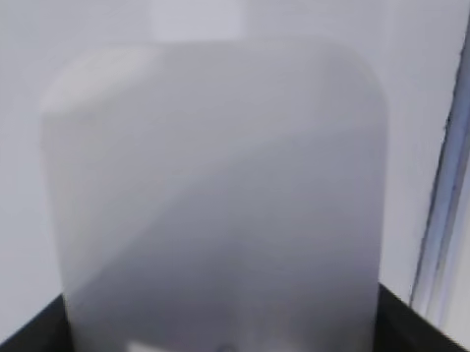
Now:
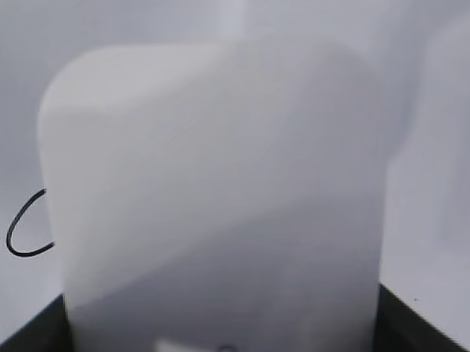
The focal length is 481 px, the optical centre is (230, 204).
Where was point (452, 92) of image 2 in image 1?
[225, 9]
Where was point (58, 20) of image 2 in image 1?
out of view
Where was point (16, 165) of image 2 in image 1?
out of view
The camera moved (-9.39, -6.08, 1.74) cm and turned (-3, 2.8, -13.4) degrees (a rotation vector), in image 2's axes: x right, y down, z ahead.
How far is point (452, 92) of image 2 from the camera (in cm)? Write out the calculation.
In image 1: (225, 9)
Lens distortion: small
Without the rotation = (225, 9) rotated by (3, -2.8, 13.4) degrees = (251, -19)
Shift in x = 251 - 452 = -201 px
Pixels from centre = 251 - 230 = 21 px
Depth = (focal length * move right - pixels from centre * move ahead) / shift = (481 * (-9.39) - 21 * 1.74) / (-201) = (-4516.59 - 36.54) / (-201) = -4553.13 / (-201) = 22.7 cm
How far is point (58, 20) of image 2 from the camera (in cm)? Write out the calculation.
In image 1: out of view, so can't triangulate
Estimated depth ~ 22.2 cm
